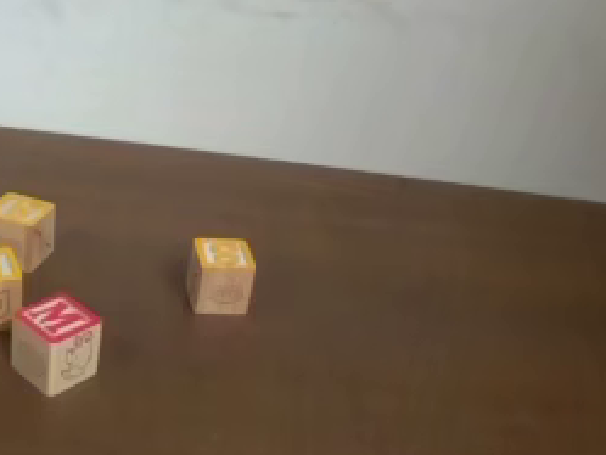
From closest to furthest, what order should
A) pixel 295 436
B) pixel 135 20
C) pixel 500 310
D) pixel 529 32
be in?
pixel 295 436 → pixel 500 310 → pixel 135 20 → pixel 529 32

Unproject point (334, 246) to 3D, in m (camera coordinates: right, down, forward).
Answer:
(0.019, 0.013, 0.528)

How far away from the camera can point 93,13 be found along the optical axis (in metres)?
0.56

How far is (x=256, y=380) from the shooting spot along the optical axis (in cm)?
39.0

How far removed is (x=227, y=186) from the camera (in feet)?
1.90

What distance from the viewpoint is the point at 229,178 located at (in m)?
0.59

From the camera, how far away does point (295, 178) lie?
0.61 m

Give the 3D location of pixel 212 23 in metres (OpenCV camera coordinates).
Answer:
(-0.067, -0.149, 0.576)

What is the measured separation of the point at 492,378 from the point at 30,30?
393 mm

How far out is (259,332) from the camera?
426 millimetres

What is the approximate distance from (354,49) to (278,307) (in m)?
0.24

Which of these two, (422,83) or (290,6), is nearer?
(290,6)

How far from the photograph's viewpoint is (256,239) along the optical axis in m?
0.52

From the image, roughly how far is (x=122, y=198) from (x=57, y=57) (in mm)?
130

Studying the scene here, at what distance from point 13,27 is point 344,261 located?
0.963 ft

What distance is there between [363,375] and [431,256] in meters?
0.15

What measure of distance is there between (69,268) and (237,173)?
7.50 inches

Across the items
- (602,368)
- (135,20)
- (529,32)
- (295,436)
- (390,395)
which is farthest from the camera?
(529,32)

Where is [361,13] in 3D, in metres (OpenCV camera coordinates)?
(0.040, -0.155, 0.589)

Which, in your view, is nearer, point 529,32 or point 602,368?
point 602,368

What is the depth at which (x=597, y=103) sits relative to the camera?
2.129ft

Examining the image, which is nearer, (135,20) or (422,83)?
(135,20)

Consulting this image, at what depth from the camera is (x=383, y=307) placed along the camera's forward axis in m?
0.48
